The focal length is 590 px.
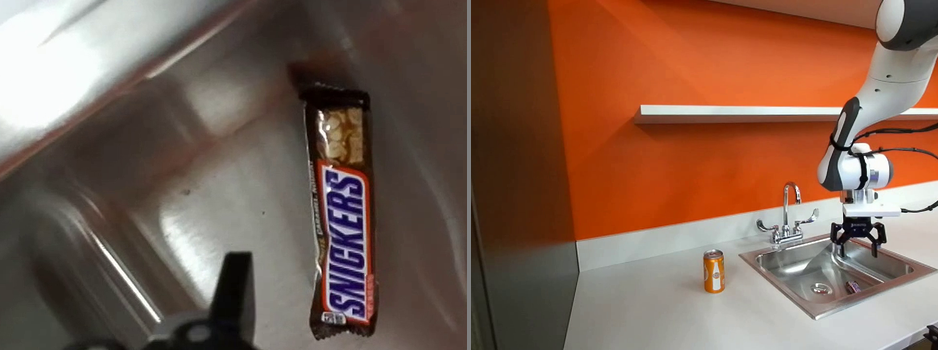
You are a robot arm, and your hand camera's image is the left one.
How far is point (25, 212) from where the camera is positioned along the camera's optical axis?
277 millimetres

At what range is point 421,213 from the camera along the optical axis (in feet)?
0.985

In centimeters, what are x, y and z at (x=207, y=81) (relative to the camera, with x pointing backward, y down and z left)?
(-29.9, -4.7, 1.2)

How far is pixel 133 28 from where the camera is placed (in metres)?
0.185

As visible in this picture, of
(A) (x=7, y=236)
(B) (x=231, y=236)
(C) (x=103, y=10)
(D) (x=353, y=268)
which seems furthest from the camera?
(B) (x=231, y=236)

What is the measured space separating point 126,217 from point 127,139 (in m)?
0.040

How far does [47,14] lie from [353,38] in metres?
0.153

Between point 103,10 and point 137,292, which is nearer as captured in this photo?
point 103,10

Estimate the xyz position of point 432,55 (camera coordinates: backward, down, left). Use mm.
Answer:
(-283, -59, -98)

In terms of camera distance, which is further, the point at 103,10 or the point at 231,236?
the point at 231,236

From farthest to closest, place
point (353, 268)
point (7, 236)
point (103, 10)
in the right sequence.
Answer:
point (353, 268)
point (7, 236)
point (103, 10)

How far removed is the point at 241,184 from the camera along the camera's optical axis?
1.009 ft

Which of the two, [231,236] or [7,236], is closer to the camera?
[7,236]

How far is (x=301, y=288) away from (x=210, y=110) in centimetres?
10.6

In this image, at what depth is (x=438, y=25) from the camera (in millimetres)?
280

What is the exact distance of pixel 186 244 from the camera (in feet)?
1.033

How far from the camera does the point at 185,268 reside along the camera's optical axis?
1.030 feet

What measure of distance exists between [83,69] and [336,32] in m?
0.142

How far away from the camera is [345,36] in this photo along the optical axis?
0.287m

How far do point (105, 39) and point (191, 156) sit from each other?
0.126 meters

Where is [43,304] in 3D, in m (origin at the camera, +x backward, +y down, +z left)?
(-0.276, 0.059, 0.085)

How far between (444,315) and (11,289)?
217 millimetres

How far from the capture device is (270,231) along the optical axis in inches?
12.23
